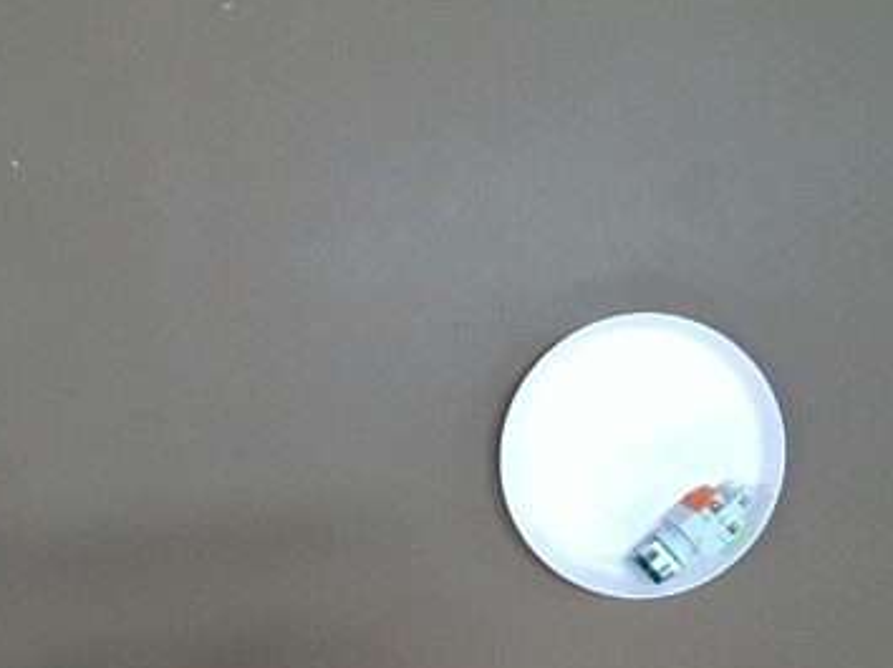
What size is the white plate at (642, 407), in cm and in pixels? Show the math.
True span ≈ 18.4 cm
Edge pixels: (642, 313), (642, 596)
Span in pixels = 596 − 313 = 283 px
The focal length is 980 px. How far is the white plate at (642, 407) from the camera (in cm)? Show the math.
Depth = focal length × true span / span in pixels = 980 × 18.4 / 283 = 63.7 cm
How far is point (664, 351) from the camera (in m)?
0.630
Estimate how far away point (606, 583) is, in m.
0.642
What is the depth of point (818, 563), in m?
0.654
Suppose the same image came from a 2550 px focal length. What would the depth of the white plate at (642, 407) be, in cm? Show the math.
Depth = focal length × true span / span in pixels = 2550 × 18.4 / 283 = 165.8 cm
